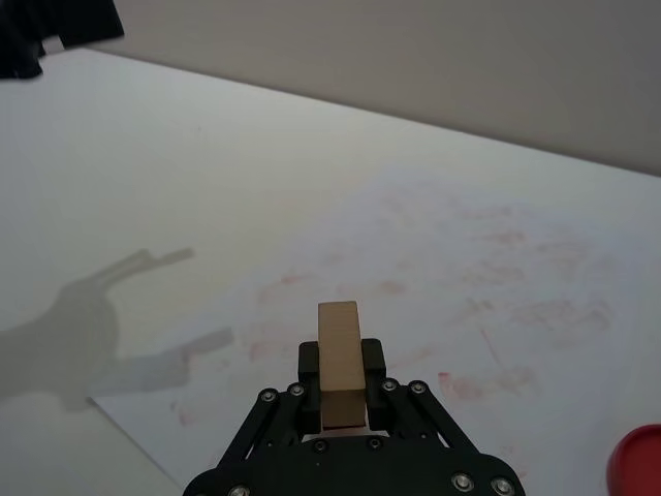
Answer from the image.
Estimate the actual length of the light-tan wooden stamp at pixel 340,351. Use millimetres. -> About 53 millimetres.
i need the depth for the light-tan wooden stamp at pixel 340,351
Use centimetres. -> Approximately 16.8 centimetres.
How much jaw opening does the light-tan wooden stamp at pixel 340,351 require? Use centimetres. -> Around 1.7 centimetres, I'd say.
